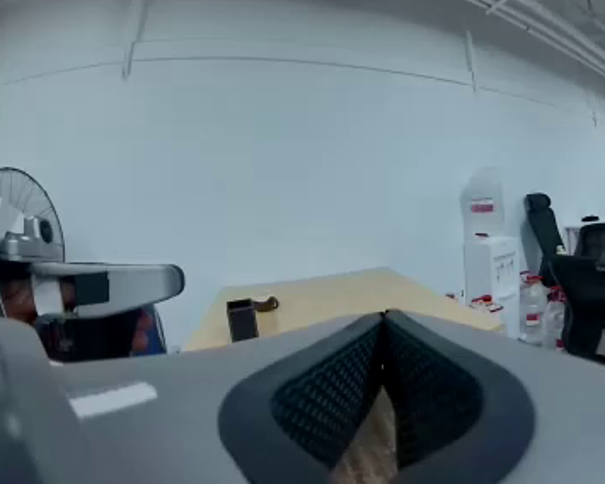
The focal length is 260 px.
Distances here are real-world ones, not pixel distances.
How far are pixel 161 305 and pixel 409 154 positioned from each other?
6.112 feet

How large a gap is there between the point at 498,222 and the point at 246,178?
171.0 cm

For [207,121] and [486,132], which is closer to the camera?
[207,121]

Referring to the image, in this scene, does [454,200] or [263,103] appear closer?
[263,103]

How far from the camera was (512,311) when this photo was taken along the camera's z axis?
149.3cm

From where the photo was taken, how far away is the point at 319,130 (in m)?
1.54

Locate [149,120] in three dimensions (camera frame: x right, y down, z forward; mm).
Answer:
(-979, -684, 1456)

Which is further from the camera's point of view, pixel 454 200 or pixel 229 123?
pixel 454 200

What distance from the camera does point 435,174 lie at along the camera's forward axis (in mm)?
1640

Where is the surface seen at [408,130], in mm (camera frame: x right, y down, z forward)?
(719, -782, 1592)

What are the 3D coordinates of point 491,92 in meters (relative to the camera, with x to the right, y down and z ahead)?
(1.634, -1.308, 1.622)

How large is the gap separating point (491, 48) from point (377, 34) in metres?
1.29

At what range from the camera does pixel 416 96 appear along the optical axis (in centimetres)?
157.1

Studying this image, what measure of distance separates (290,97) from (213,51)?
61.1 centimetres

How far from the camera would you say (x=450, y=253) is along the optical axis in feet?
5.60

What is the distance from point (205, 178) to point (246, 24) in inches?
42.65

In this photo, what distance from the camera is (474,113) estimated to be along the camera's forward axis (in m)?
1.63

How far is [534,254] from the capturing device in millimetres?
1809

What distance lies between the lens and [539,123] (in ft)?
5.58

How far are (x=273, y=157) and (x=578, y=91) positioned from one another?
396.2cm

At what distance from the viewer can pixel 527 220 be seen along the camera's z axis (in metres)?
1.77
